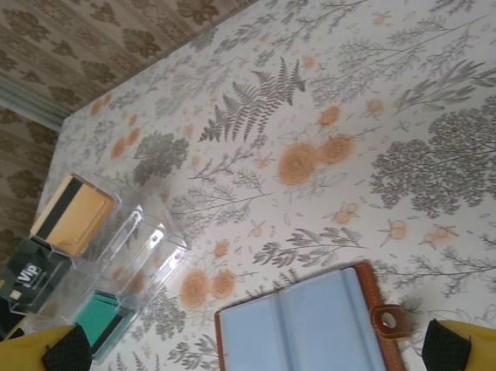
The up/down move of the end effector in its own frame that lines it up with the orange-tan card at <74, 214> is 3.6 inches down.
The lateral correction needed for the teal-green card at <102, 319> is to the left.
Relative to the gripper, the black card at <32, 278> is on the left.
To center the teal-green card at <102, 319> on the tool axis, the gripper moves 6.9 inches to the left and 8.4 inches down.
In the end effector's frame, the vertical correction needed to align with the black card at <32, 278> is 6.5 inches down.
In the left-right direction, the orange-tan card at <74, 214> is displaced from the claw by 7.7 inches to the left.
